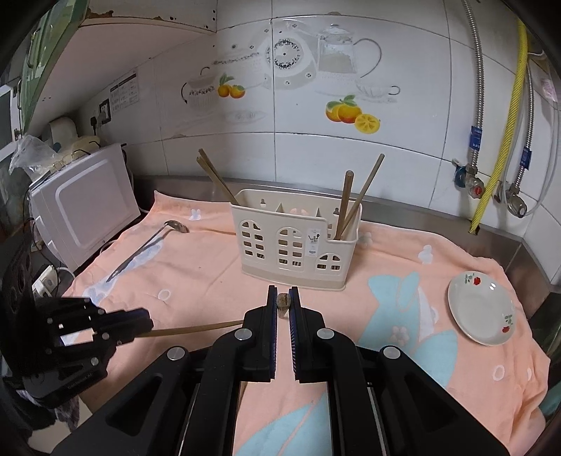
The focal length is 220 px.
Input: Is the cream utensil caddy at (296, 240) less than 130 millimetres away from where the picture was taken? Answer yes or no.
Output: no
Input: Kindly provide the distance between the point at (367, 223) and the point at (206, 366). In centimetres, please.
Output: 39.7 centimetres
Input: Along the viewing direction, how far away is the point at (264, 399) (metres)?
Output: 0.214 metres
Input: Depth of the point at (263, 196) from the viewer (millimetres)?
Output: 355 millimetres
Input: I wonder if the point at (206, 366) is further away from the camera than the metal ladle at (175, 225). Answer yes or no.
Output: no
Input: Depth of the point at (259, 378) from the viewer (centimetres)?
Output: 6.6 centimetres
